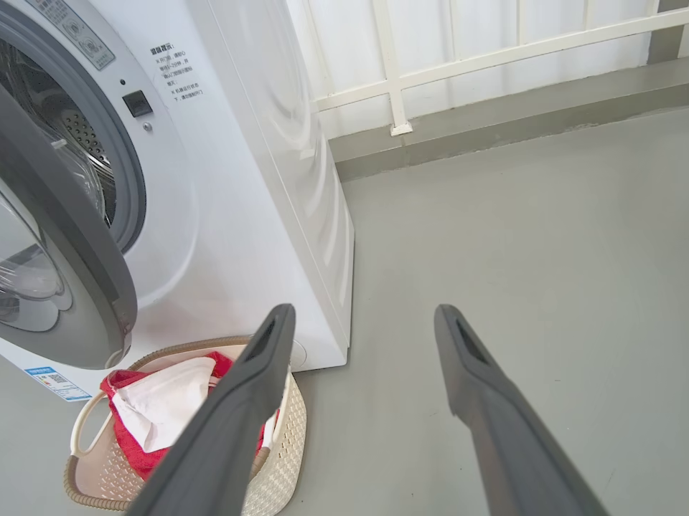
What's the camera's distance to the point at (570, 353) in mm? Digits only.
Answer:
528
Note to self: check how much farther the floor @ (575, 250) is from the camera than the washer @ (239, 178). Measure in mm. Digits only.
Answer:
306
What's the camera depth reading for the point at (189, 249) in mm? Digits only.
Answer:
468
